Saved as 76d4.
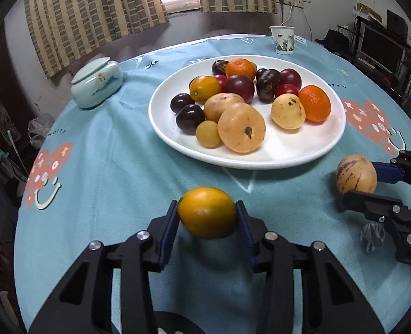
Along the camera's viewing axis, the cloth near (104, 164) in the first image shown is 18 centimeters out.
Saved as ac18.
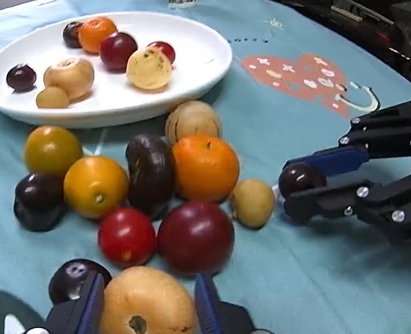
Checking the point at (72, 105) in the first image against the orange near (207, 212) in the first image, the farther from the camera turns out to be the point at (72, 105) in the first image.
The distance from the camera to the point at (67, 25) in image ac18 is 33 centimeters.
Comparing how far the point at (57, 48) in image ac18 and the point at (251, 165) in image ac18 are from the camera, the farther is the point at (57, 48) in image ac18.
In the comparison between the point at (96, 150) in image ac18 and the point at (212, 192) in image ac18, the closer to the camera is the point at (212, 192) in image ac18.
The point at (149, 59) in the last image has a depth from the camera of 25 centimeters.
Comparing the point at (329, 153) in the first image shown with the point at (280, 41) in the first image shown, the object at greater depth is the point at (280, 41) in the first image shown.
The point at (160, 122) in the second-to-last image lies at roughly 18 centimeters from the camera.
